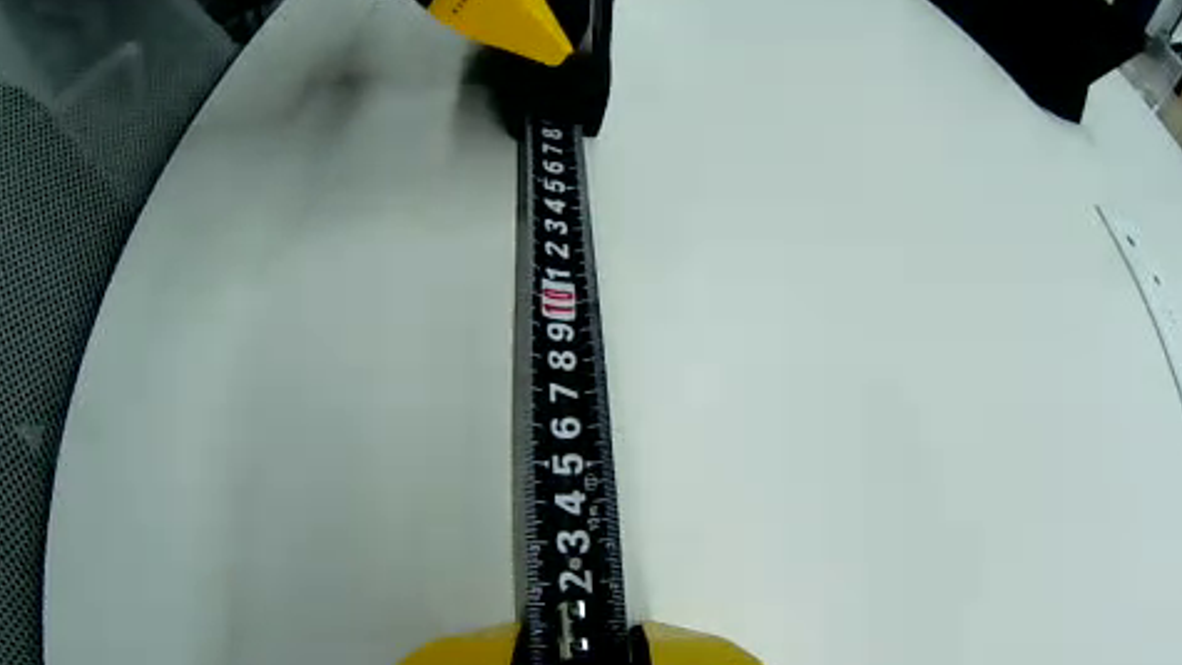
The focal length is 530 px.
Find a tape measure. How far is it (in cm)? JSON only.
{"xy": [576, 611], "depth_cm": 11.3}
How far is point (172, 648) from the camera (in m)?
0.12
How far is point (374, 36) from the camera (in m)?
0.25
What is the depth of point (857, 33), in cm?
25.8
